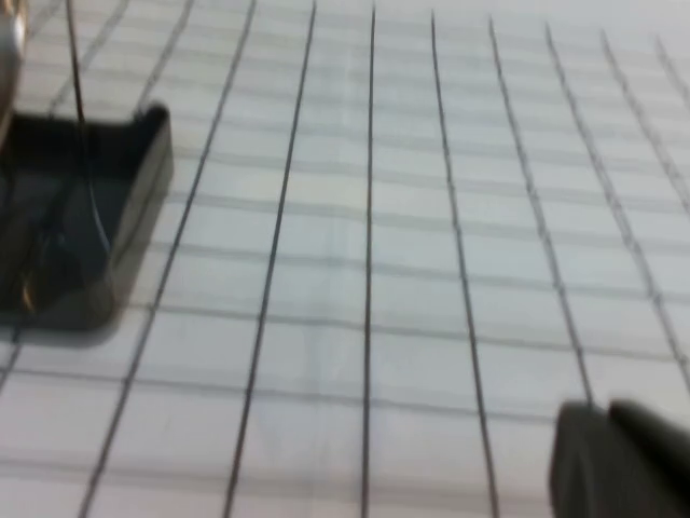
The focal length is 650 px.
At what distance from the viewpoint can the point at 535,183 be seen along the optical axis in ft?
1.291

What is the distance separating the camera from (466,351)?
0.299 meters

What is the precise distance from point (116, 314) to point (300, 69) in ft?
0.798

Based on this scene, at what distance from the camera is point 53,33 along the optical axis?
45.2 cm

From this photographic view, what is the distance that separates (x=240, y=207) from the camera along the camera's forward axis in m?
0.350

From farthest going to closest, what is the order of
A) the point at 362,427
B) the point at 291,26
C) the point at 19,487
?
1. the point at 291,26
2. the point at 362,427
3. the point at 19,487

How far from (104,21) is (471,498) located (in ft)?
1.342

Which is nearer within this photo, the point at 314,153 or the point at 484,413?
the point at 484,413

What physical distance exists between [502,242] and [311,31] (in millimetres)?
241

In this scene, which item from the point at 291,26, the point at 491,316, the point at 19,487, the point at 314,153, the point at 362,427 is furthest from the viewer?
the point at 291,26

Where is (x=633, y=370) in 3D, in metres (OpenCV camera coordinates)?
(0.133, 0.045, 0.302)

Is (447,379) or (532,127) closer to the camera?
(447,379)

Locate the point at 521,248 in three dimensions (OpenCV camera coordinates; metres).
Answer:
(0.095, -0.013, 0.351)

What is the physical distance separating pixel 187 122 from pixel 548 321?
0.239m

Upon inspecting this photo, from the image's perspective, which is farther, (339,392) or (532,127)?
(532,127)

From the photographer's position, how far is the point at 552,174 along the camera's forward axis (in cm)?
40.2

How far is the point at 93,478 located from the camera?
24.0 cm

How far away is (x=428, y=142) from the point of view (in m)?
0.411

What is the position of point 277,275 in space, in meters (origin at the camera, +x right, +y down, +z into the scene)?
(-0.032, 0.001, 0.318)

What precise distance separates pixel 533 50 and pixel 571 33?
0.051m

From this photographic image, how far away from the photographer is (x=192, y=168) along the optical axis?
368mm

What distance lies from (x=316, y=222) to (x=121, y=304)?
11.1 centimetres

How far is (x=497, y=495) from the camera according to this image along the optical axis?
0.825 feet
